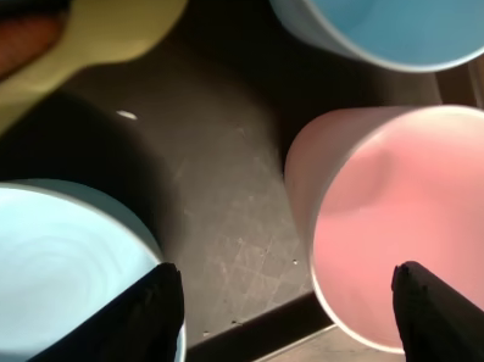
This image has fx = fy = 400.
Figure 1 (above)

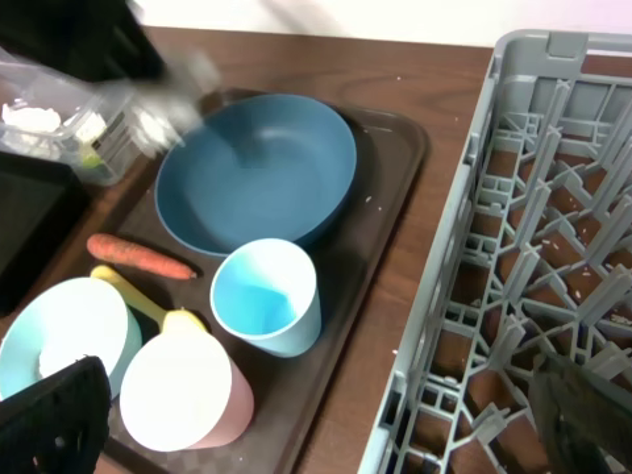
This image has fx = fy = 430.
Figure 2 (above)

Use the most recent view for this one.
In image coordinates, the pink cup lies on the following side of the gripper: left.
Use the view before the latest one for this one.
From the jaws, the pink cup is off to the right as seen in the photo.
